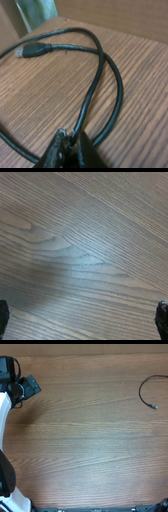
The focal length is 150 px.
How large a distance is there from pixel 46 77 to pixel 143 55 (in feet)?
0.311

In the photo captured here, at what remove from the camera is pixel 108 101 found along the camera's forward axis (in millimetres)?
120

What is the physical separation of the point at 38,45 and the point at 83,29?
5.8 cm

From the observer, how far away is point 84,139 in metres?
0.079

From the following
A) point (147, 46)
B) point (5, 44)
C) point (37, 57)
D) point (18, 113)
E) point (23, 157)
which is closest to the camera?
point (23, 157)

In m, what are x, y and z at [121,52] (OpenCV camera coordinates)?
(0.038, -0.032, 0.154)

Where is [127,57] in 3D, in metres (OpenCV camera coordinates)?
(0.042, -0.026, 0.148)

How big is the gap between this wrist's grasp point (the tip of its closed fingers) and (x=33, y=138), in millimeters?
36

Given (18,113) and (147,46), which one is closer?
(18,113)

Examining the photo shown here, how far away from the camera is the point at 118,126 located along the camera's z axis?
106 mm

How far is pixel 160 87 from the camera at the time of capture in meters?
0.121

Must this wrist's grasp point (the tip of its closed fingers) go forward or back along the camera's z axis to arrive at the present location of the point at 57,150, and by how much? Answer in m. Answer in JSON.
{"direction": "back", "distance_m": 0.028}

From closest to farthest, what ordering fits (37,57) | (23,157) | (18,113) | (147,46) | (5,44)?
(23,157)
(18,113)
(147,46)
(37,57)
(5,44)

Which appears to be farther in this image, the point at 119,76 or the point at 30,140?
the point at 119,76

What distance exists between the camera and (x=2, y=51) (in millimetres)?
203

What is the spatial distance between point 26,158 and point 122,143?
6.5 cm

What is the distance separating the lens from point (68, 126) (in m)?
0.112

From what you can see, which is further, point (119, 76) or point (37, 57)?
point (37, 57)

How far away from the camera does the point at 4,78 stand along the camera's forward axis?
159 mm

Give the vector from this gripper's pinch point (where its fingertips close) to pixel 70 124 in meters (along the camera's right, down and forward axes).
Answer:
(-0.004, -0.004, 0.018)

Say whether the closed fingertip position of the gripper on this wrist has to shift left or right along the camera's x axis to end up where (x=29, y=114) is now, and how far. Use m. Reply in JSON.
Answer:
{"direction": "left", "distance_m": 0.040}

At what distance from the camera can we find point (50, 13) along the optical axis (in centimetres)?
24.0

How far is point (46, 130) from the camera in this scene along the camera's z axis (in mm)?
113

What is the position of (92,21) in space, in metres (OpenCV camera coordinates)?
(0.011, -0.080, 0.194)

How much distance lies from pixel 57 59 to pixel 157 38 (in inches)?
4.11

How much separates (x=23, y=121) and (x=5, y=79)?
0.062 meters

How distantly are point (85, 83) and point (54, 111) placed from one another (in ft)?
0.121
